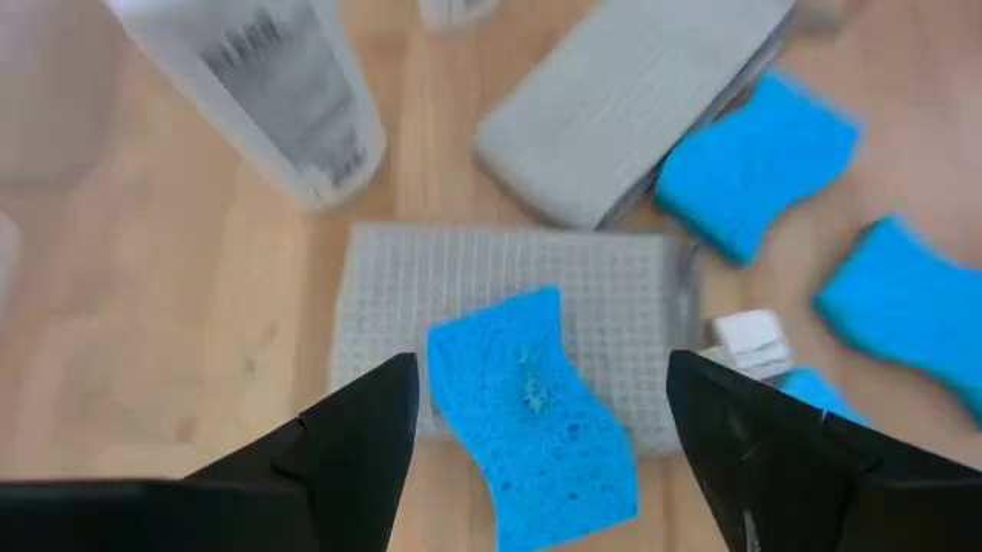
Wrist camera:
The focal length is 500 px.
Q: If someone viewed this photo upside down, would the white bottle at [253, 54] look lower than the bright blue sponge at [898, 301] to them?
A: yes
Q: Which is nearer the right edge of the frame, the bright blue sponge at [898, 301] or the white bottle at [253, 54]?
A: the bright blue sponge
Q: Turn this picture upside down. Is the white bottle at [253, 54] then on the right or left of the bright blue sponge at [898, 301]?
A: right
